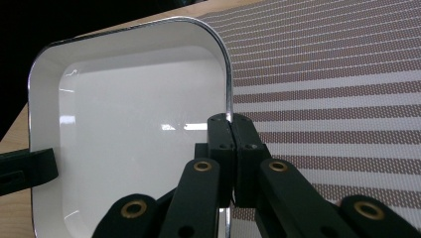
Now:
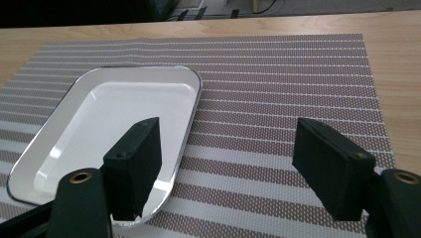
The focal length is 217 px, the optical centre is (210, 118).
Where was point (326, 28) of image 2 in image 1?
out of view
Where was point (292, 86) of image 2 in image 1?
[371, 19]
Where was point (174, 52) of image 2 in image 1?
[243, 17]
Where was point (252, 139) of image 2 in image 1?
[344, 67]
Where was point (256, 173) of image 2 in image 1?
[356, 90]
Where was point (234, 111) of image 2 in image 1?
[319, 50]
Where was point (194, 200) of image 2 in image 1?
[305, 120]
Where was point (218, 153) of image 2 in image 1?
[315, 83]
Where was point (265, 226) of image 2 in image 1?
[377, 126]
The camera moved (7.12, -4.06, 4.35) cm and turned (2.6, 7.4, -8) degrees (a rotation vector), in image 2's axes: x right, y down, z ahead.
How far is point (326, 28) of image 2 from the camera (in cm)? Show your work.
In image 1: out of view, so can't triangulate
Estimated depth ≈ 24.1 cm
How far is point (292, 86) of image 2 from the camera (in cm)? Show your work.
In image 1: (371, 19)
Lens distortion: small
With the camera's turn undone = (371, 19) rotated by (-2.6, -7.4, 8) degrees = (339, 57)
Shift in x = 339 - 292 = 47 px
Pixels from centre = 339 - 210 = 129 px
Depth = (focal length · move right - pixels from centre · move ahead) / shift = (217 · 7.12 - 129 · 4.35) / 47 = (1545.04 - 561.15) / 47 = 983.89 / 47 = 20.9 cm
